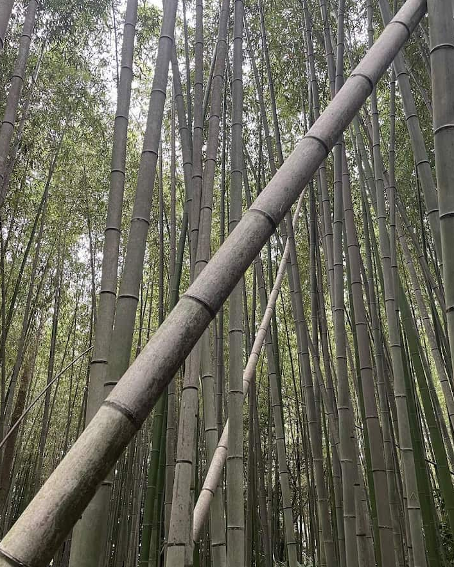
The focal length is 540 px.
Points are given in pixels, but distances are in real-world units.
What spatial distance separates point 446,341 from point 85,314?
424cm

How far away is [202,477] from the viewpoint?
11.6 ft

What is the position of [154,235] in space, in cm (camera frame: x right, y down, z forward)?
(-62, -41, 463)

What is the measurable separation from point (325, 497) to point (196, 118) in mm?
1476

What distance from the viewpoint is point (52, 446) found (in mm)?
8070

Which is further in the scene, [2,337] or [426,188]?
[2,337]

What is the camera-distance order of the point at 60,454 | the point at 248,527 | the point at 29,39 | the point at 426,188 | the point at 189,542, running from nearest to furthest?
the point at 189,542
the point at 426,188
the point at 29,39
the point at 248,527
the point at 60,454

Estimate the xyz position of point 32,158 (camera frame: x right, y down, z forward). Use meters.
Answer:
(-1.47, -0.95, 4.13)

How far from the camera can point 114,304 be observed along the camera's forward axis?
1001 mm

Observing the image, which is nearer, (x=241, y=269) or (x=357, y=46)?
(x=241, y=269)

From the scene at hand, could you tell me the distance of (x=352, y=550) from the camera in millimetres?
1615

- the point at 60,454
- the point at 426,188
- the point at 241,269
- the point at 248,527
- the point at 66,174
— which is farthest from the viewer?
the point at 60,454

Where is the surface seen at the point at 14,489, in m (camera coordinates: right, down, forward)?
(-2.58, 2.50, 6.59)

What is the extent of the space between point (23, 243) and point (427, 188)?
14.5 ft

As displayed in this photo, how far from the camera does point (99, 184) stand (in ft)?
16.0

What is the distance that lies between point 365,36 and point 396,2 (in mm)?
1957

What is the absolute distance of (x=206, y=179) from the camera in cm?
129

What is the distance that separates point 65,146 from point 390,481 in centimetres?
367

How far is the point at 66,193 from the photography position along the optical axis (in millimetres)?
4845

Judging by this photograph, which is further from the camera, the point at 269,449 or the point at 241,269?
the point at 269,449

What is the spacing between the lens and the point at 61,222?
4.86m

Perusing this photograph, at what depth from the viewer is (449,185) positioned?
31.7 inches

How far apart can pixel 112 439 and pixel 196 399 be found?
2.40 feet
